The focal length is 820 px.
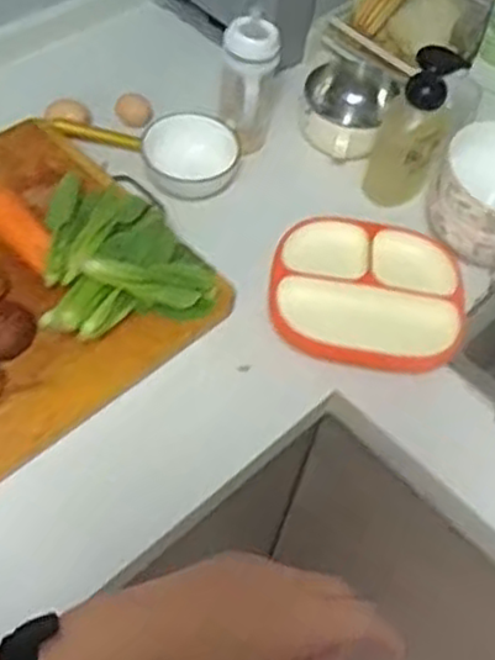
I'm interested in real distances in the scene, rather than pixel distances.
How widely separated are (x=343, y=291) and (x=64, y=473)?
0.34 m

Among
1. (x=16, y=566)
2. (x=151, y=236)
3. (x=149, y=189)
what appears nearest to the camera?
(x=16, y=566)

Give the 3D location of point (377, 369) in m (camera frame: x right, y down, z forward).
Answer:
(0.133, 0.039, 0.852)

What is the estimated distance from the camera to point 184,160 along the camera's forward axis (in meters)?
0.96

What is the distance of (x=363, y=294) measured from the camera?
0.87 m

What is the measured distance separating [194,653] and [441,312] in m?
0.54

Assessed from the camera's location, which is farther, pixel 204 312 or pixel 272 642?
pixel 204 312

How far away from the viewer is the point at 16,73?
111.7 cm

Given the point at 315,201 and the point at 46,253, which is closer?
the point at 46,253

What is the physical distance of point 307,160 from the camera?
105.8cm

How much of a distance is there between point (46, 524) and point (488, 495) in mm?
421

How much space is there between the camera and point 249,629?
1.393 feet

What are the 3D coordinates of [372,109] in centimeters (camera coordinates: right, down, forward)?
(15.7, -27.9, 101.4)

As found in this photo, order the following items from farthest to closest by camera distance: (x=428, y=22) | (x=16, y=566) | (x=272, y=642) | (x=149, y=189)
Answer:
(x=428, y=22), (x=149, y=189), (x=16, y=566), (x=272, y=642)

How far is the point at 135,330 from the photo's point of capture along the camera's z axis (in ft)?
2.67

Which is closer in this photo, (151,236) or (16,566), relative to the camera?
(16,566)

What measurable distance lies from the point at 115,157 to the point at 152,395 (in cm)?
32.6

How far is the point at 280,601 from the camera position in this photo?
0.43 m

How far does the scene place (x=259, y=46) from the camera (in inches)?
34.77

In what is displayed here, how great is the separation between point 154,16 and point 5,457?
2.419ft

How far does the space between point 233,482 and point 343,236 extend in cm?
29.8

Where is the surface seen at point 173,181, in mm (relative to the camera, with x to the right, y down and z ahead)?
(-89, -178, 966)

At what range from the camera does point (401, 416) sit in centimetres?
84.4
